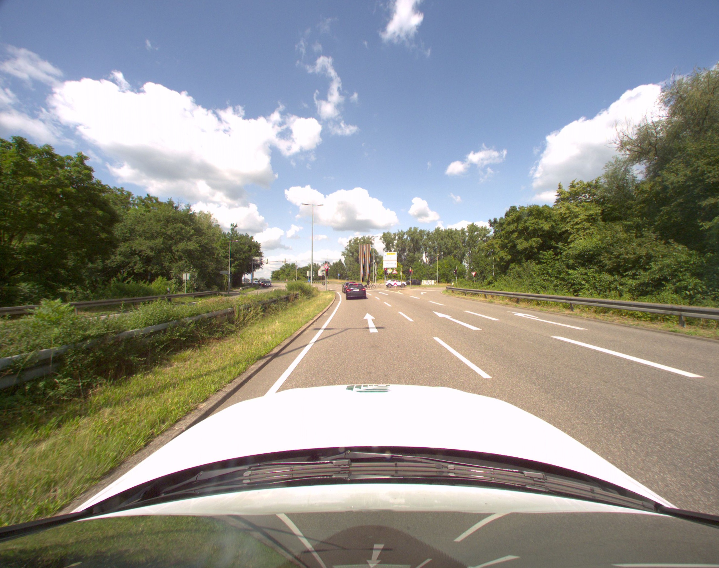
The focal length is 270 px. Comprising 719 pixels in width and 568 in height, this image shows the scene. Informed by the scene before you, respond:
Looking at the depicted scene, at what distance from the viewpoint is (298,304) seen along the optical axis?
616 inches

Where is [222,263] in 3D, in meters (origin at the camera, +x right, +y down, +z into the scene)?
(-21.83, -2.90, 41.23)

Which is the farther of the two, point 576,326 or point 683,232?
point 683,232

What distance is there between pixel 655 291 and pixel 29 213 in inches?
1119

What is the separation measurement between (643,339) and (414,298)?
1586 centimetres

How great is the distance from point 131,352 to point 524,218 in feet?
115

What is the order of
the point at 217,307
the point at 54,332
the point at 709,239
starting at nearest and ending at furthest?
the point at 54,332 → the point at 217,307 → the point at 709,239

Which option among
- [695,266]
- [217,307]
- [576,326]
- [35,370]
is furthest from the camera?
[695,266]

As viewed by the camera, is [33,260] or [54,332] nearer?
[54,332]

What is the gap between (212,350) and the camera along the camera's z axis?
16.8ft

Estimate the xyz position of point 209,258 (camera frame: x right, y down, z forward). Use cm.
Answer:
(-1847, -281, 3200)

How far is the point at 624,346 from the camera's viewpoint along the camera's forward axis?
20.0 feet

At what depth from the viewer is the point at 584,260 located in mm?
16186

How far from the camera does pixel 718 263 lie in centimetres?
983

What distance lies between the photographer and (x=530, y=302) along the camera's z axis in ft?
52.6

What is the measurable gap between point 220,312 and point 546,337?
8562 mm

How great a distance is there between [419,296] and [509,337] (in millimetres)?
17421

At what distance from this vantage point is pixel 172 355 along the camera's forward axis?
4.74 m

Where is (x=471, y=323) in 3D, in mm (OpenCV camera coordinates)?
(3641, 1397, 9191)

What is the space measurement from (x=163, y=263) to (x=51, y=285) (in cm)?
1473

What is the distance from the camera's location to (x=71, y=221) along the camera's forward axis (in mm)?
14414

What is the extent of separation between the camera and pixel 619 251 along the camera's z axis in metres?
14.0

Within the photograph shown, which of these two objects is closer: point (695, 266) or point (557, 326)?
point (557, 326)
